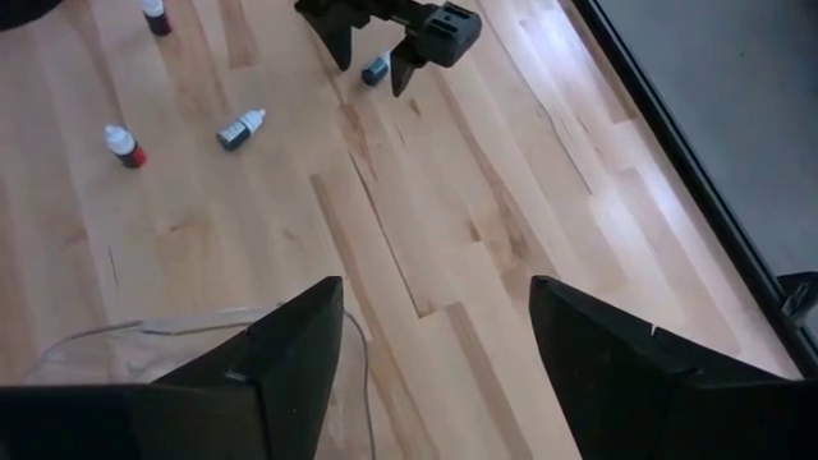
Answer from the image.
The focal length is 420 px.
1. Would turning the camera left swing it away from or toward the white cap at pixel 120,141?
toward
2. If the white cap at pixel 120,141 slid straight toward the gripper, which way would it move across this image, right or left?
right
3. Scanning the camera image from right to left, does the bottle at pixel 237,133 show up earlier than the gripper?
no
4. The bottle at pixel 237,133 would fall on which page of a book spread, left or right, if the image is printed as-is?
left
